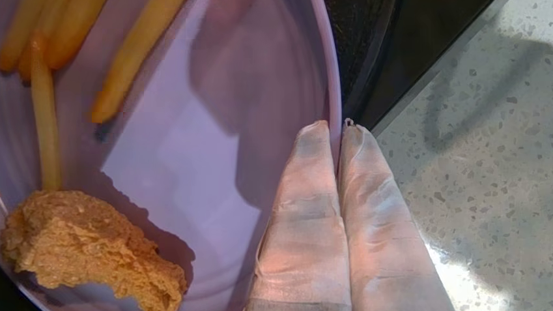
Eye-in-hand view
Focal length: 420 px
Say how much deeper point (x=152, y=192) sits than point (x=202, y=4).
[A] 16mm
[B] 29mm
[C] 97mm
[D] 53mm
[B]
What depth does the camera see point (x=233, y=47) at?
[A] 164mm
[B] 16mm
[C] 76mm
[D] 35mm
[A]
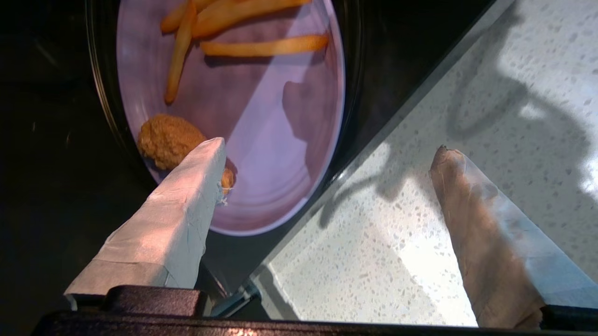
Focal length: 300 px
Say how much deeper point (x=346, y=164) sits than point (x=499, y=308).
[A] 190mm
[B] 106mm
[B]
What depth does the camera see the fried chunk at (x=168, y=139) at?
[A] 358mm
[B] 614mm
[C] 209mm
[C]
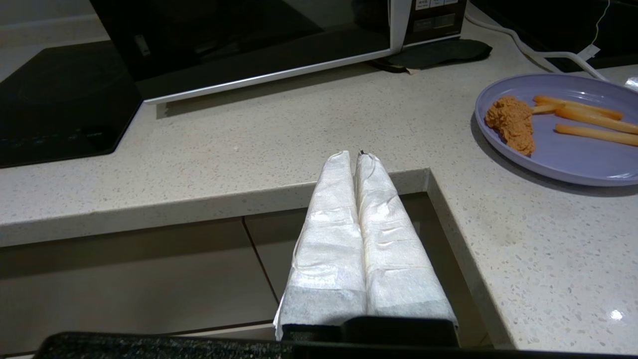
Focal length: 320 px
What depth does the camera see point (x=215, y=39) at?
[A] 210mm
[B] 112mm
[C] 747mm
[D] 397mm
[D]
